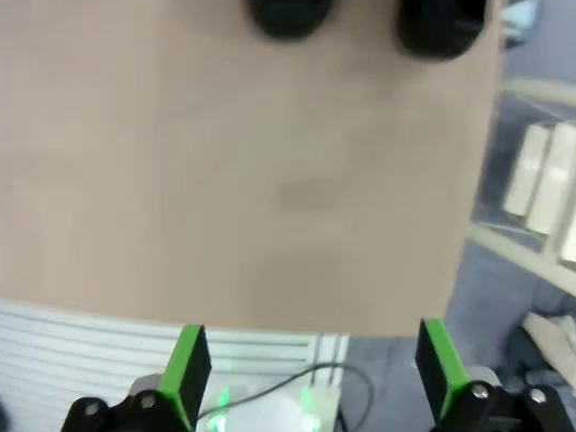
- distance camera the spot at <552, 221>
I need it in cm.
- 89.9cm.
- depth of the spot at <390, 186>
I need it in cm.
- 37.8cm.
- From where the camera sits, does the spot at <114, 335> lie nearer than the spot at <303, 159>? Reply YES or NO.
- NO.
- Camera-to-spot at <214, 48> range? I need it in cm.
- 33.1cm.
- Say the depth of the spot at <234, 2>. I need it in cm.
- 31.9cm.
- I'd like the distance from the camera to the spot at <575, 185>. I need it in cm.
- 65.0cm.
